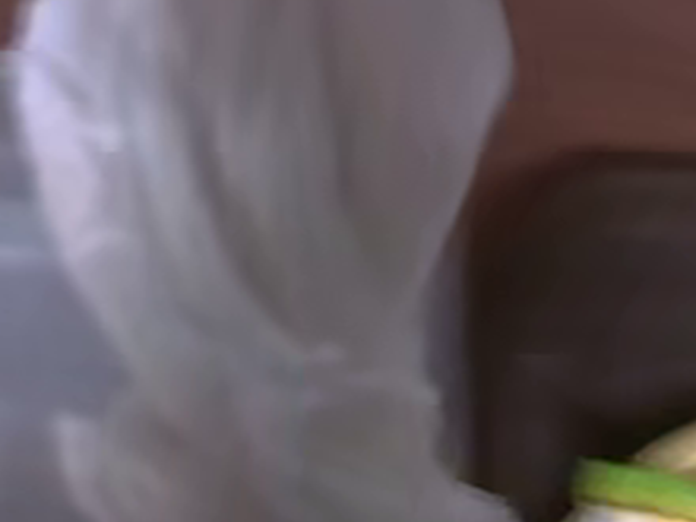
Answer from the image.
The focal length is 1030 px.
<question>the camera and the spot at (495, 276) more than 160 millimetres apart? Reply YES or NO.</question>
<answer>YES</answer>
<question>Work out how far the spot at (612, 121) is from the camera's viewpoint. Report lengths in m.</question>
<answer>Estimated at 0.317 metres.</answer>
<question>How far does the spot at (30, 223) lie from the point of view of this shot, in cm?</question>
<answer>Around 28.3 centimetres.</answer>
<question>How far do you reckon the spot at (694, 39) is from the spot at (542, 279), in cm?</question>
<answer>Close to 9.6 centimetres.</answer>
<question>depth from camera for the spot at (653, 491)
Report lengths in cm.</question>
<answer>The depth is 25.8 centimetres.</answer>
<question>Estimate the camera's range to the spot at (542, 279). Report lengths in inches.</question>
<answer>It's 11.6 inches away.</answer>
